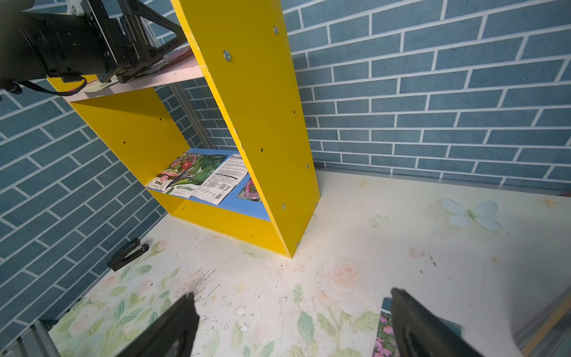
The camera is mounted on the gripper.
Need to know how much deeper the spot at (164,184) is than the spot at (389,117). Give it in cm. Leave out the unit. Answer: 7.9
Tell me the distance between the camera and the spot at (130,314). Give it in cm. Leave out the unit. Answer: 49.4
Tell me: the spot at (128,26) or the spot at (53,230), which is nearer the camera? Answer: spot at (128,26)
How far would I have to move to get from the spot at (128,26) to the spot at (248,53) in a straight line (cm)? Leave out the unit. Answer: 14.0
Can you tell how far the spot at (248,53) is from the camera (cm)? Leave out the unit. Answer: 28.1
